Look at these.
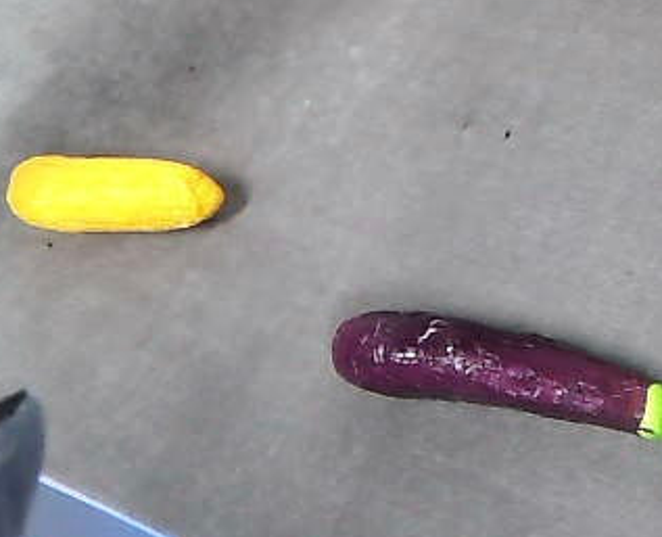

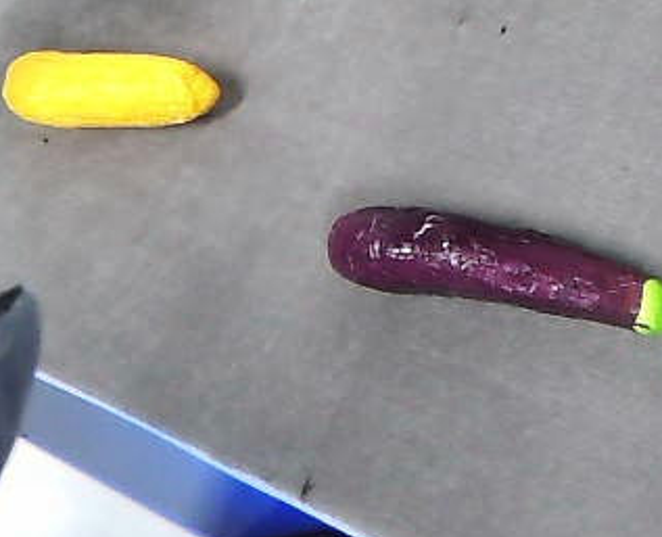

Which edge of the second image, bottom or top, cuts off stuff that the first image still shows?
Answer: top
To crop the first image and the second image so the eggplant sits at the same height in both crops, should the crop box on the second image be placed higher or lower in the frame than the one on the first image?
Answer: higher
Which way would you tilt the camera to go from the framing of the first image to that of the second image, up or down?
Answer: down
